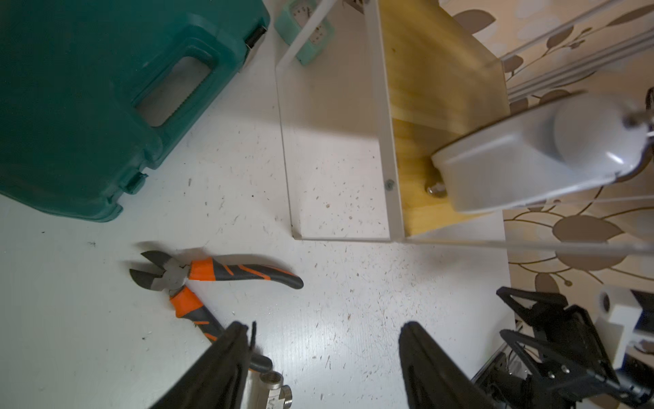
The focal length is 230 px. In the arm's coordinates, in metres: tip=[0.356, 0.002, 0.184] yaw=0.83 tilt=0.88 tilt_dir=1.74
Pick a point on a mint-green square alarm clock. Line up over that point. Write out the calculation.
Mint-green square alarm clock: pixel (318, 40)
Going straight down, the gripper lands at: (225, 284)
Error right in the picture ~ 0.087 m
Error up in the picture ~ 0.289 m
Picture right, in the arm's axes = (cos(yaw), sin(yaw)) = (cos(0.83), sin(0.83)) = (0.675, 0.738)
Picture up, in the arm's axes = (-sin(yaw), cos(yaw)) = (-0.738, 0.675)
Move = error right * picture right + error up * picture up = 0.087 * (0.675, 0.738) + 0.289 * (-0.738, 0.675) = (-0.155, 0.259) m
Goal = tip + move = (0.356, 0.002) + (-0.155, 0.259) = (0.201, 0.261) m
Length of the move = sqrt((-0.155)**2 + 0.259**2) = 0.302 m
Already lined up (within 0.02 m)? 0.302 >= 0.02, so no
